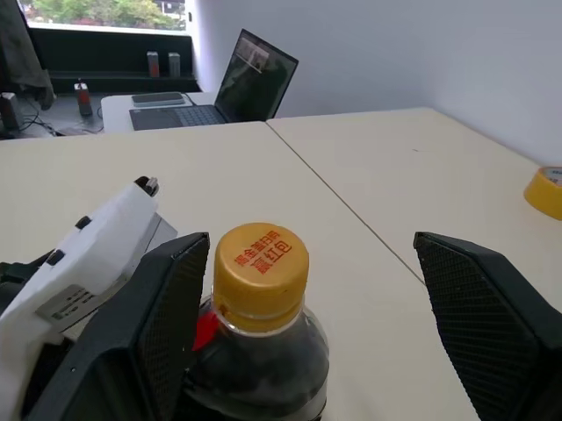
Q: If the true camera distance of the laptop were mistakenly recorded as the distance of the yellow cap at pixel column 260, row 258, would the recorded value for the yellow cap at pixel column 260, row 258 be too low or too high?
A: Too high
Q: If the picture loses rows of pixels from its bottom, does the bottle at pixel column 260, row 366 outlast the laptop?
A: No
